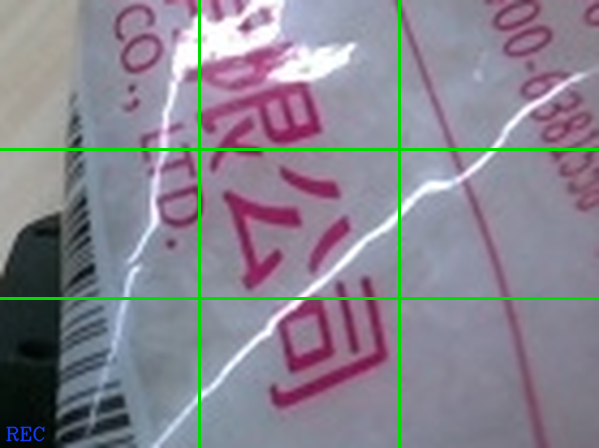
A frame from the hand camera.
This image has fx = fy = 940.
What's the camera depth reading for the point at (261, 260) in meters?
0.085 m
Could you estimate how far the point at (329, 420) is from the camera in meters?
0.075 m
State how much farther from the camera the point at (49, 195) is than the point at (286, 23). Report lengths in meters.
0.071 m
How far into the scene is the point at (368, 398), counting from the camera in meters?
0.075 m
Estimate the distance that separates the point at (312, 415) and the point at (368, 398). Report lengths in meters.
0.005 m
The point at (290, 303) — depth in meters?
0.082 m
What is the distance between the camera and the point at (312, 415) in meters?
0.076 m
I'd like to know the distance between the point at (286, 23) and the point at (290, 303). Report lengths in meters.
0.030 m
